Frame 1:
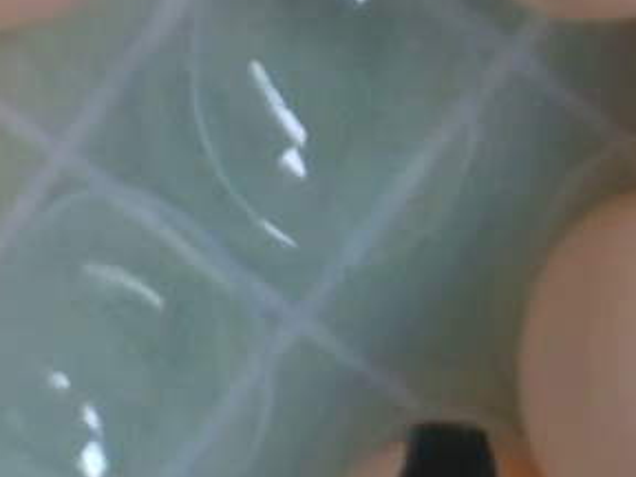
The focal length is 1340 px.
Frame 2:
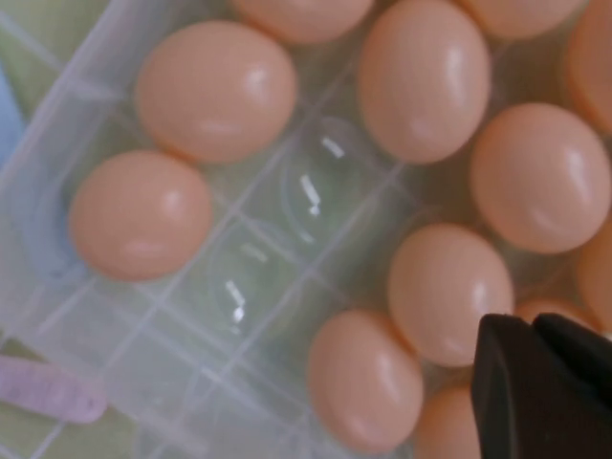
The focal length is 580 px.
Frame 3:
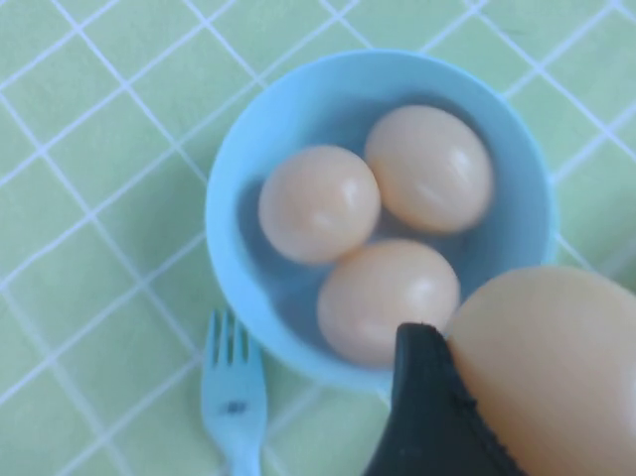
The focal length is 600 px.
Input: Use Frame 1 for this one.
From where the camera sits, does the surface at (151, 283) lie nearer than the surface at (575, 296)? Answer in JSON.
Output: {"estimate": false}
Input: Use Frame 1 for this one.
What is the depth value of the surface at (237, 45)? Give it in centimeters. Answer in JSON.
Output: {"estimate_cm": 18.2}
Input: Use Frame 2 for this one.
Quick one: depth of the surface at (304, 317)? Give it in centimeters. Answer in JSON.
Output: {"estimate_cm": 24.3}
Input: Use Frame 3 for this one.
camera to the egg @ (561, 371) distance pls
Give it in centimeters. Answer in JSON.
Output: {"estimate_cm": 9.3}
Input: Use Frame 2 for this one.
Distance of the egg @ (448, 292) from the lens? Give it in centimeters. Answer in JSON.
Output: {"estimate_cm": 20.0}
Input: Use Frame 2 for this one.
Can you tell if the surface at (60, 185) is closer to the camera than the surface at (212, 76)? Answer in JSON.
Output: {"estimate": false}
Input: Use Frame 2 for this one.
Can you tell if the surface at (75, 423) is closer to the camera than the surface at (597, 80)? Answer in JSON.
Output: {"estimate": false}
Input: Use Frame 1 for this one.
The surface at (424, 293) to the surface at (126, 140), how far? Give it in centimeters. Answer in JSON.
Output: {"estimate_cm": 4.7}
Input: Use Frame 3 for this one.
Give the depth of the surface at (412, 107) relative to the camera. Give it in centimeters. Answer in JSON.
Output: {"estimate_cm": 23.4}
